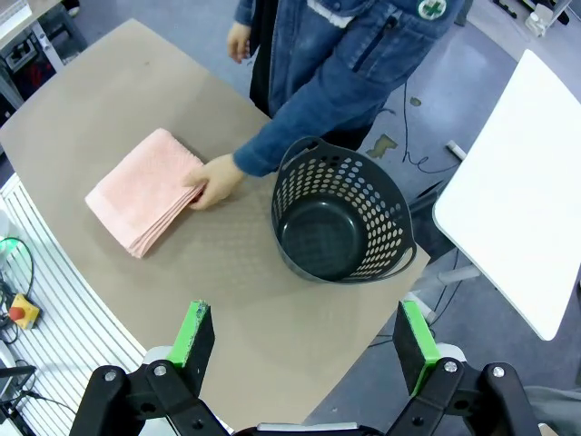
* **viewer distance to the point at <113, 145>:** 743 mm
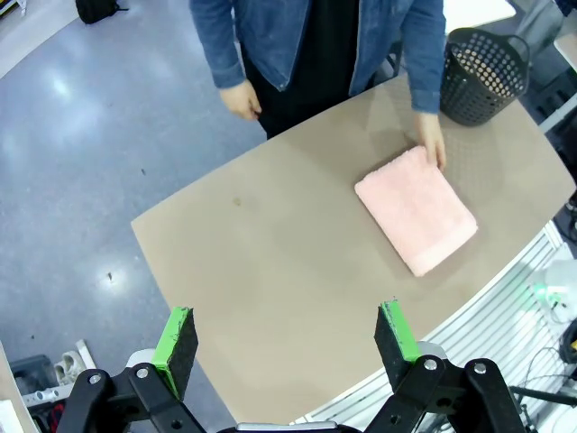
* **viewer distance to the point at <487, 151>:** 790 mm
